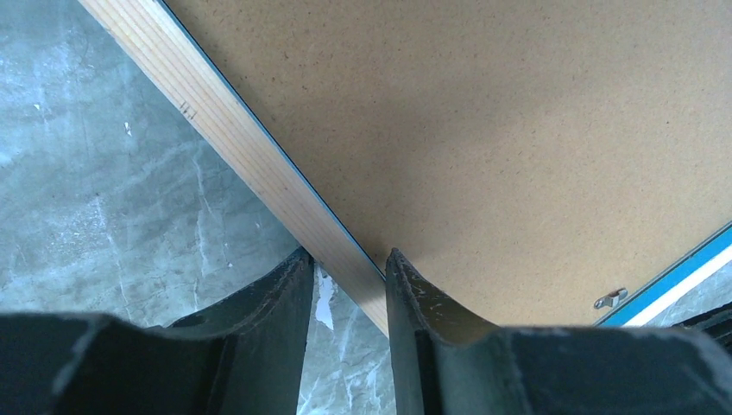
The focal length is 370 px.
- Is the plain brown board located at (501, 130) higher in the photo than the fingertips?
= yes
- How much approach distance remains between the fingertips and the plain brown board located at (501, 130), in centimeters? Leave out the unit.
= 4.0
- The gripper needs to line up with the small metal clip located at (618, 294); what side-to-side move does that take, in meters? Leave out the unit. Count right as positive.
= 0.158
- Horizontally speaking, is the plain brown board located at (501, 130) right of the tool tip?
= yes
